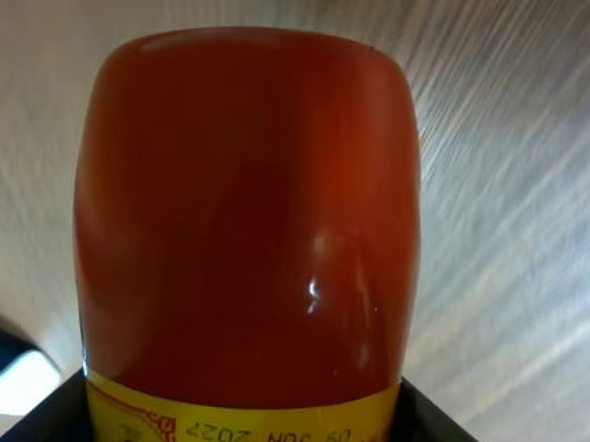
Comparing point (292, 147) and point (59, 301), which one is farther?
point (59, 301)

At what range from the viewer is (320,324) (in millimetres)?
65

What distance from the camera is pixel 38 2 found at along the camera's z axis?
0.140 metres

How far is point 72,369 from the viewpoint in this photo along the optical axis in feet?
1.566

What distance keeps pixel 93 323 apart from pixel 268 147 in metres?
0.039

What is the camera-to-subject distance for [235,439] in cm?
6.3

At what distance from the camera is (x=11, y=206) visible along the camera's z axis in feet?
0.825

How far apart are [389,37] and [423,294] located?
0.096m

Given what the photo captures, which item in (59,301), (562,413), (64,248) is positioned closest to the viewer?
(562,413)

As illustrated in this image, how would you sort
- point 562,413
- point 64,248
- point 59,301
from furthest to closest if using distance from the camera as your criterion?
point 59,301 → point 64,248 → point 562,413

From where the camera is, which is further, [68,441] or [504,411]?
[504,411]

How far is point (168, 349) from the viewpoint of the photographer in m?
0.064

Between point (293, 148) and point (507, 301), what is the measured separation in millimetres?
125

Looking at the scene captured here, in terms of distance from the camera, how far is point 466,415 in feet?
0.730

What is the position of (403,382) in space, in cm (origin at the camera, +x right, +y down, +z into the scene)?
(1.9, 2.9, 8.4)

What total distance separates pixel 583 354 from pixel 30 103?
0.227m

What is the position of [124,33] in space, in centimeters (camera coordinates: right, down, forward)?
(-5.3, -5.9, 13.7)

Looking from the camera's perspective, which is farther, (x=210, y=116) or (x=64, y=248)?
(x=64, y=248)

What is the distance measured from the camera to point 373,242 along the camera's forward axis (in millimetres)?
69

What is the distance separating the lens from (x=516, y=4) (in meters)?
0.099

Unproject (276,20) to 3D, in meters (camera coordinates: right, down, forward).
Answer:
(-0.005, -0.052, 0.118)

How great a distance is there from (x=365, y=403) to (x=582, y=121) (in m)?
0.084
